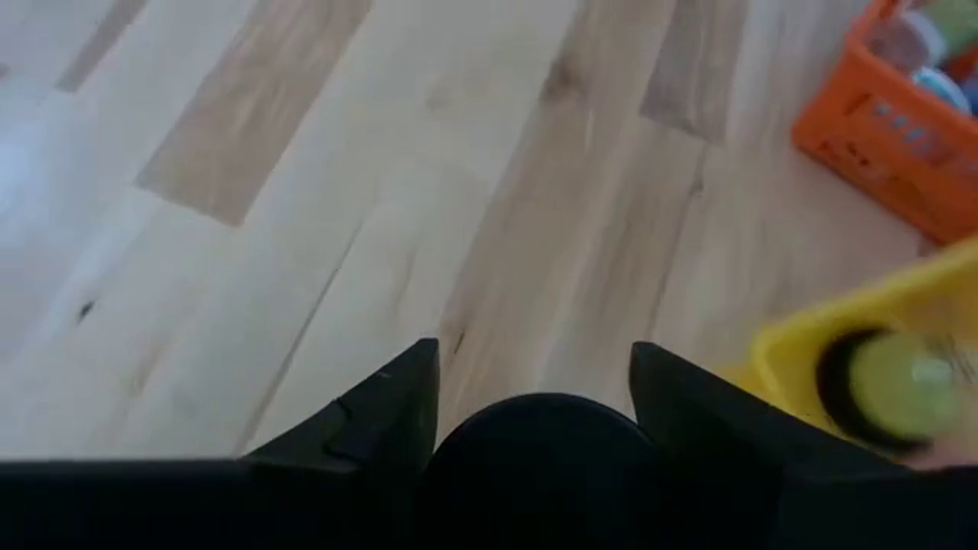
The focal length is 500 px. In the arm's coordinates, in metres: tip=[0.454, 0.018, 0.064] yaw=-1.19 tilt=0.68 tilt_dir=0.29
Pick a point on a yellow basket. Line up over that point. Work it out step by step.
Yellow basket: pixel (922, 303)
Spot straight below the gripper: (502, 395)
Error right in the image: about 0.152 m
Error up in the image: about 0.033 m
Image right, in the arm's axes = (cos(yaw), sin(yaw)) = (cos(-1.19), sin(-1.19)) = (0.372, -0.928)
Image up, in the arm's axes = (-sin(yaw), cos(yaw)) = (0.928, 0.372)
Move = error right * image right + error up * image up = 0.152 * (0.372, -0.928) + 0.033 * (0.928, 0.372) = (0.087, -0.129) m
New position = tip + move = (0.454, 0.018) + (0.087, -0.129) = (0.541, -0.111) m
Length of the move = sqrt(0.087^2 + (-0.129)^2) = 0.156 m
Lined up to begin with (within 0.02 m)? 0.156 >= 0.02, so no
